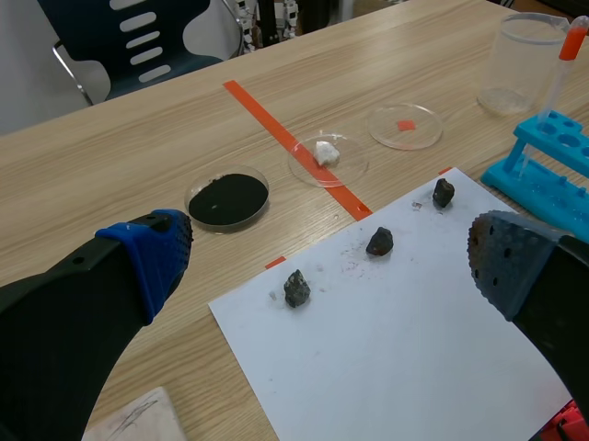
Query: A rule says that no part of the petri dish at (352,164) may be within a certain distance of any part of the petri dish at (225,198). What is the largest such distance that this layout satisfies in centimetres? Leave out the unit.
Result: 3.3
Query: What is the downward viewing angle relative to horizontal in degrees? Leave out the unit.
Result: 50
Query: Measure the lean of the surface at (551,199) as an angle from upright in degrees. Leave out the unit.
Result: 90
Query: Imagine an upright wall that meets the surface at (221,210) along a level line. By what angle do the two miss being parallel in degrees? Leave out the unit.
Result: 87
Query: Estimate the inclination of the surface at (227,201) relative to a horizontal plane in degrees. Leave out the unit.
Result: 2
